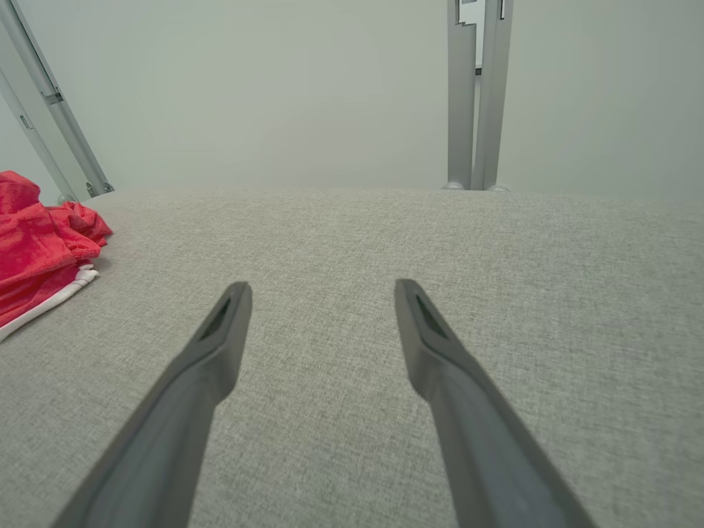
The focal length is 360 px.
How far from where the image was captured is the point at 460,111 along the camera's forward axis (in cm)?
55.9

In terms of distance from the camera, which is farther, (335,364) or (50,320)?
(50,320)

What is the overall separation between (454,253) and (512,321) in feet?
0.204

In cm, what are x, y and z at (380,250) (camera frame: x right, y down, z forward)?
(1.9, -0.9, 24.2)

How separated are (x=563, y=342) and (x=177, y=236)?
28.7 centimetres

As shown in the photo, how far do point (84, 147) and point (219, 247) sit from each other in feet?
3.221

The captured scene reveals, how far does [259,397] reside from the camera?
15.8 cm

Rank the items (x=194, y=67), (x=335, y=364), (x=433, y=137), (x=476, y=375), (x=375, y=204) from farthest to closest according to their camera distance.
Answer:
(x=194, y=67) → (x=433, y=137) → (x=375, y=204) → (x=335, y=364) → (x=476, y=375)

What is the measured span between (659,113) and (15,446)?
0.681 m

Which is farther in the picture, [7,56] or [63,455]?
[7,56]

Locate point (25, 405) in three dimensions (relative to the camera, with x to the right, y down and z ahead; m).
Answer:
(-0.176, 0.077, 0.172)

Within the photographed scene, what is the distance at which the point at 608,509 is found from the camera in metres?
0.114

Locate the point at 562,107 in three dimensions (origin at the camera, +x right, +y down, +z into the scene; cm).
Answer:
(27.7, -20.7, 50.4)

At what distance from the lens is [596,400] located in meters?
0.142

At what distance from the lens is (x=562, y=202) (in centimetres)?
28.1

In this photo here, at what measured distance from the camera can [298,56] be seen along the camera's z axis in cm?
59.7

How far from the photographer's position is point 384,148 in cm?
63.3

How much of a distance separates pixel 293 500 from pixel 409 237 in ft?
0.566

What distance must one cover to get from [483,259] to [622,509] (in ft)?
0.431

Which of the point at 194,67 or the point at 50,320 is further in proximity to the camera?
the point at 194,67

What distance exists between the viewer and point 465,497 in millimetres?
64

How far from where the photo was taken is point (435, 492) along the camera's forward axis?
0.122m

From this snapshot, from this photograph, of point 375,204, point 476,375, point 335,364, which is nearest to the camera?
point 476,375
